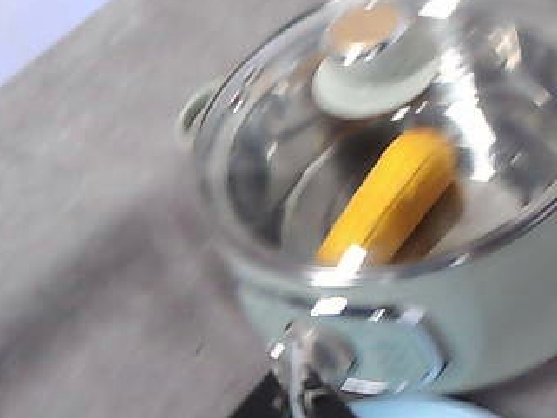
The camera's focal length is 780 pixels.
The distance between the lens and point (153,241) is 63.8 cm.
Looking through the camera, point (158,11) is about 88.5 cm away.
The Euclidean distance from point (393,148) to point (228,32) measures 37.1 cm.
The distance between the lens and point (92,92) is 81.8 cm.
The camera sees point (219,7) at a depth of 84.5 cm.
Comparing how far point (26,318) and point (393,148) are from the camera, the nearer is point (393,148).
